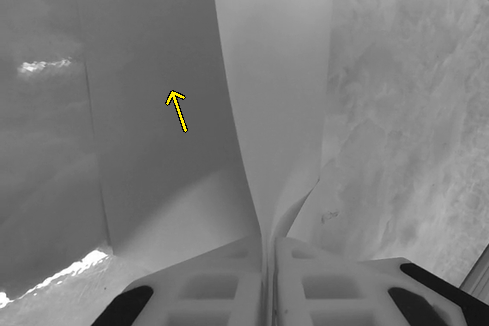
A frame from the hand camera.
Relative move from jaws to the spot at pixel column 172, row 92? Left: 2.9 cm; up: 3.9 cm; forward: 2.2 cm
